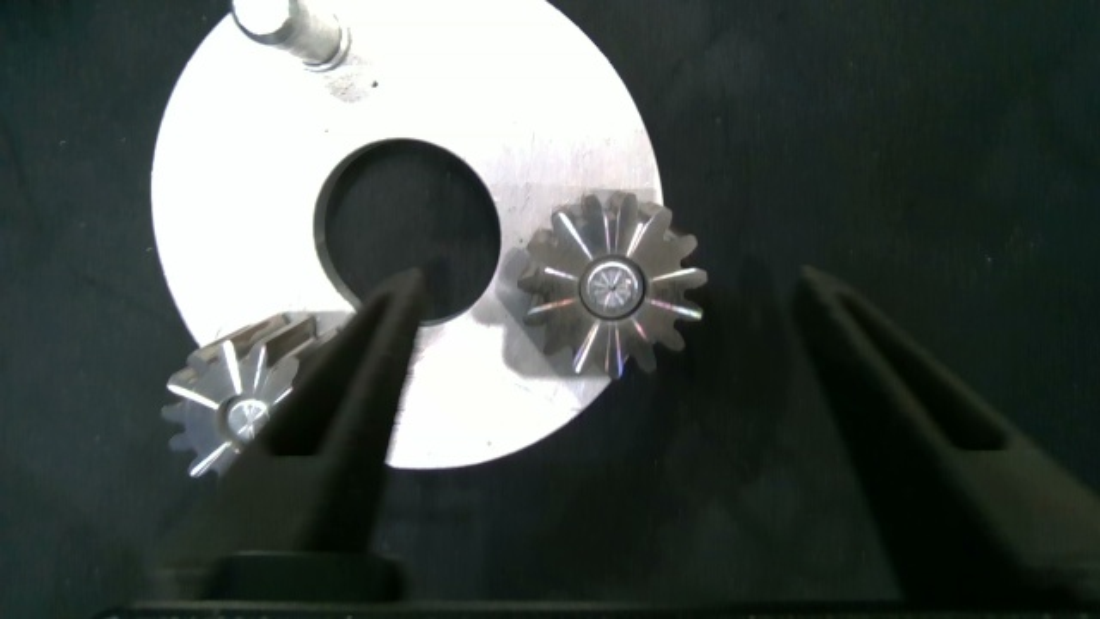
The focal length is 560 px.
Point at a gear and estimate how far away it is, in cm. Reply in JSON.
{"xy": [605, 277], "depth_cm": 12.0}
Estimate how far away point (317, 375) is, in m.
0.09
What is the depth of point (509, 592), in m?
0.18
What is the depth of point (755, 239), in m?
0.15
